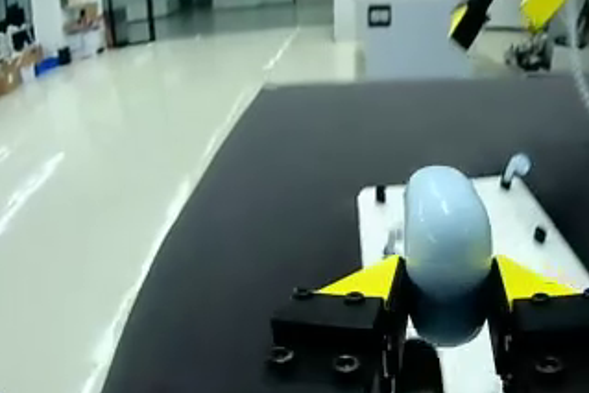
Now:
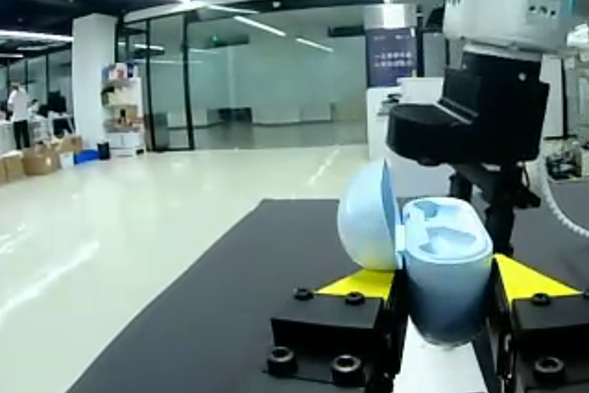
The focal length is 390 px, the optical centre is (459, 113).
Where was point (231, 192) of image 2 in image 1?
[192, 82]
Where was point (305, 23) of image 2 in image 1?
out of view
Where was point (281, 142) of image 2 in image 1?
[241, 26]
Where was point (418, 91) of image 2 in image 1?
out of view
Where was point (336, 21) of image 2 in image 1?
out of view
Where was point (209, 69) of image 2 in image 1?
out of view
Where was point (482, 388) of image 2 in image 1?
out of view
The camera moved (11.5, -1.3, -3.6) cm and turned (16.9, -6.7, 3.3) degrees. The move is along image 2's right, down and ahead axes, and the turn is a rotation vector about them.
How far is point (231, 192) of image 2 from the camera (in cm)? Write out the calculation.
Match in image 1: (192, 82)
Lens distortion: too large to triangulate
Estimated depth ≈ 289.7 cm
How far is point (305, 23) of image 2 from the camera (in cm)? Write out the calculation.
Match in image 1: out of view, so can't triangulate
Estimated depth ≈ 500.6 cm
